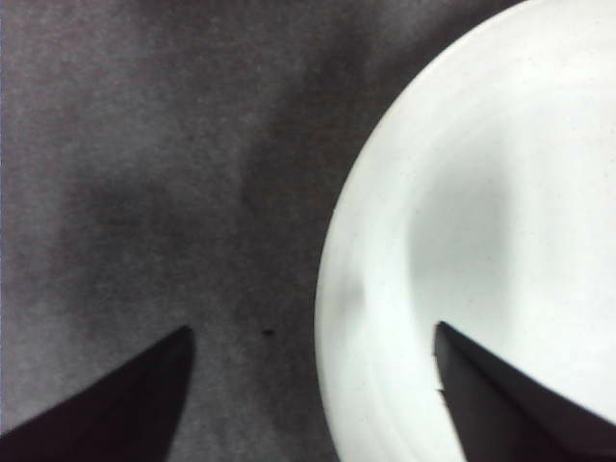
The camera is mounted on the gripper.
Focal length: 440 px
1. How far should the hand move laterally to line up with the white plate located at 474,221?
5 cm right
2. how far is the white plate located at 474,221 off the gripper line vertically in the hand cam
2 cm up
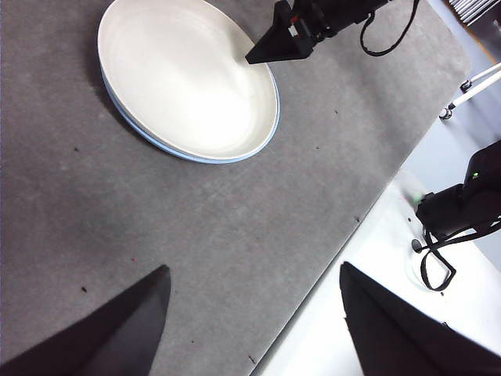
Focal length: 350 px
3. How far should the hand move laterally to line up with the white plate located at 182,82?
8 cm left
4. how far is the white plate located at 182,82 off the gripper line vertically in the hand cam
4 cm up
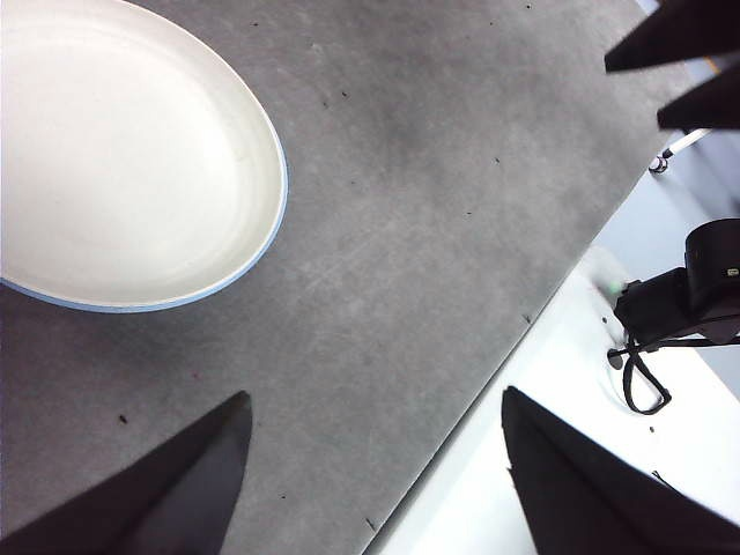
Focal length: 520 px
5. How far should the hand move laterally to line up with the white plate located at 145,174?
14 cm left
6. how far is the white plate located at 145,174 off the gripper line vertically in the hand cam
2 cm up
